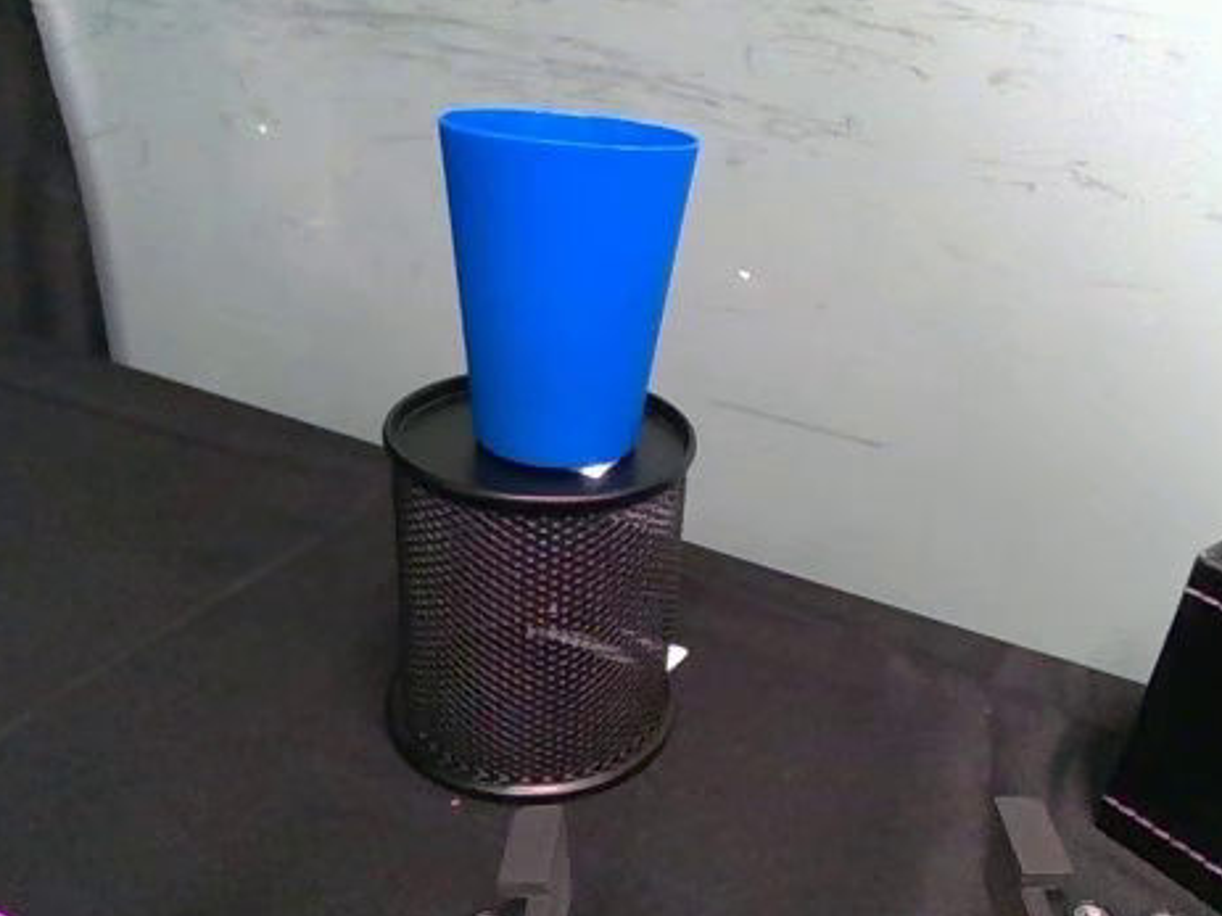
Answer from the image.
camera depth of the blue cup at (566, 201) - 22.9 cm
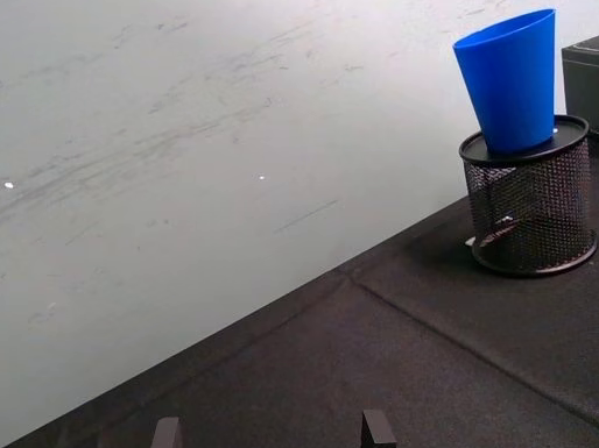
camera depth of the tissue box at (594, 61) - 47.7 cm
